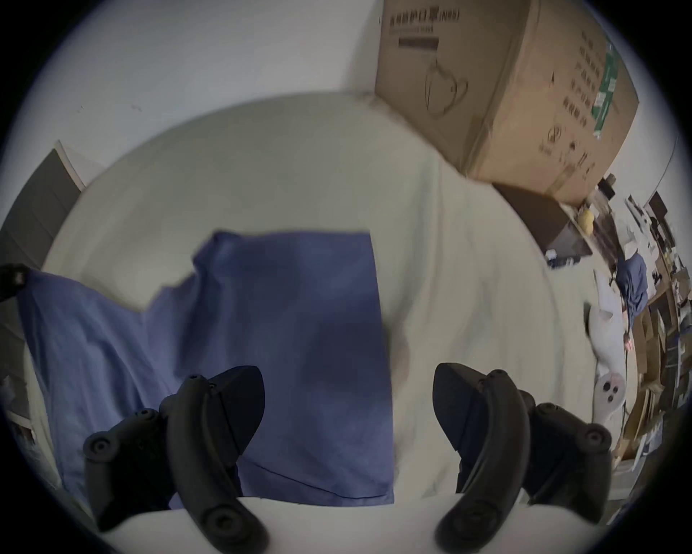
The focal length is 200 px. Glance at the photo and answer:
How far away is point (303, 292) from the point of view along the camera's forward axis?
15.2 centimetres

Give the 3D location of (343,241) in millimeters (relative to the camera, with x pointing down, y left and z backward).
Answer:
(-32, 2, -178)

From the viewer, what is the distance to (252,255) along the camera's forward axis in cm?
16.3

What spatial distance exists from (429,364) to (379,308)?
56 mm

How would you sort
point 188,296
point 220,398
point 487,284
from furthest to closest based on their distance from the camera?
point 487,284 > point 188,296 > point 220,398

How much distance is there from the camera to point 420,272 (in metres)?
0.167

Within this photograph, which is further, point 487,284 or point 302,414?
point 487,284

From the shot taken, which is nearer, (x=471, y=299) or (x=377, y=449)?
(x=377, y=449)

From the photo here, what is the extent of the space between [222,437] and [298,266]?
0.427 ft

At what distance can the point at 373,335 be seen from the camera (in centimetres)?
13.9

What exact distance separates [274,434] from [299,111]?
0.568 meters

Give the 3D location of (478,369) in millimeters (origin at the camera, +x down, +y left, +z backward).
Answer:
(71, -103, -128)

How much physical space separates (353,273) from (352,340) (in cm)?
5.3

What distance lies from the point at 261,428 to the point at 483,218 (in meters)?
0.304

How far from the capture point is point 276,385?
0.119 m

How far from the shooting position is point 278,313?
0.471 ft

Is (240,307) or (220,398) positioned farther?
(240,307)

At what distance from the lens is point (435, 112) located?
28.2cm

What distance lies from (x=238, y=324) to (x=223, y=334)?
1.4 centimetres

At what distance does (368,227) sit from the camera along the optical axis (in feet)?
0.621

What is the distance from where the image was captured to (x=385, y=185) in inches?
8.92

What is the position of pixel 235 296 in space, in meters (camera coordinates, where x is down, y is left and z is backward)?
(0.015, 0.087, -0.146)

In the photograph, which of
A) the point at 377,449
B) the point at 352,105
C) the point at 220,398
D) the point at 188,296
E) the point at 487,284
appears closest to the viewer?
the point at 220,398
